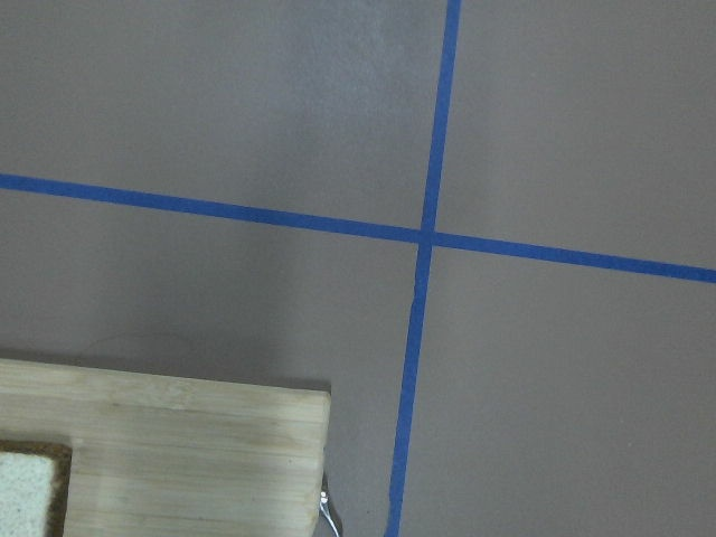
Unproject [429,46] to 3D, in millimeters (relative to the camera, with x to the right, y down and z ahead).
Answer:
(52, -165, 387)

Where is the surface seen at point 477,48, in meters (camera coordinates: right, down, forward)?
(0.089, -0.164, 0.390)

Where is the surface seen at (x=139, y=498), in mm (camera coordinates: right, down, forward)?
(-142, 149, 332)

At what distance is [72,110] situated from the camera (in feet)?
1.198

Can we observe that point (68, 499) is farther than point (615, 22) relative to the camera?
No

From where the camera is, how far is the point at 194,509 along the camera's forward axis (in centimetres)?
33.4

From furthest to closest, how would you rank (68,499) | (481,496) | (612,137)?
(612,137) > (481,496) > (68,499)

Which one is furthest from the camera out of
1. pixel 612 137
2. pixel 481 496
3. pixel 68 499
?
pixel 612 137

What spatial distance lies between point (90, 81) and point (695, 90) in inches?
17.86

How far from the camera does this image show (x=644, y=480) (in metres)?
0.374

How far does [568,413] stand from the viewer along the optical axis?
0.374 metres

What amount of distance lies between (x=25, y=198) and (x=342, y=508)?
30.8 centimetres

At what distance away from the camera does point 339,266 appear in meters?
0.370

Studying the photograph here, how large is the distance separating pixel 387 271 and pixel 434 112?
124 millimetres

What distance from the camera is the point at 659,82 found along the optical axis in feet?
1.307

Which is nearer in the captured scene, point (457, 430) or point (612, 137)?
point (457, 430)

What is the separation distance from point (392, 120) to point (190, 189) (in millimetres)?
154

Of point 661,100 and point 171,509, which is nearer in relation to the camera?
point 171,509

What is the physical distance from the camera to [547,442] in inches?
14.61

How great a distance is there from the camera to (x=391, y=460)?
362mm

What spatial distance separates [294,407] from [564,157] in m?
0.268

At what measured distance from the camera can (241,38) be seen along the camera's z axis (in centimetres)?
37.8

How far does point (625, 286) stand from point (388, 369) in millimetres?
187
